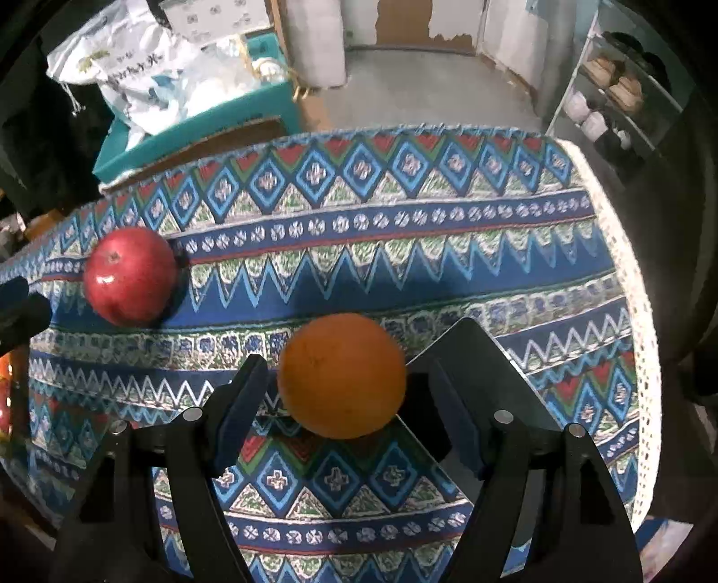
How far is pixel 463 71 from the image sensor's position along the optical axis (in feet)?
3.037

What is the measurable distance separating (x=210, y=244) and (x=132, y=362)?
0.114 metres

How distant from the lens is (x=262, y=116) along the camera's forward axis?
325 mm

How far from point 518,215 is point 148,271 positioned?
264mm

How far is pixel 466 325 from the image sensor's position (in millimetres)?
157

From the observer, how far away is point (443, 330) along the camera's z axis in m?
0.163

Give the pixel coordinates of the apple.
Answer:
[130,276]

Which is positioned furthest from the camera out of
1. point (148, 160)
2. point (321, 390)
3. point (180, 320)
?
point (148, 160)

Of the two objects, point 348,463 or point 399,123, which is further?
point 399,123

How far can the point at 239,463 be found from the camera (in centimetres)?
14.1

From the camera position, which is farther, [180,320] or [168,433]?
[180,320]

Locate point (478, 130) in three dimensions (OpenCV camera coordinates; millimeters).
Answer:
(114, -139, 192)

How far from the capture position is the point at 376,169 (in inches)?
7.46

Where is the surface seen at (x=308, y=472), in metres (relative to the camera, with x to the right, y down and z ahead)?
(-0.023, 0.109, 0.139)

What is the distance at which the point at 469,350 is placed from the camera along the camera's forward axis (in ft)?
0.496

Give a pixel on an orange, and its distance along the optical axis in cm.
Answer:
(341,375), 11.1 cm

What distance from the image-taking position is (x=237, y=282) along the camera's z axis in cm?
18.2

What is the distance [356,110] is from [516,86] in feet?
2.954

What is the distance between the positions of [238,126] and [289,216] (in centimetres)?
25.3
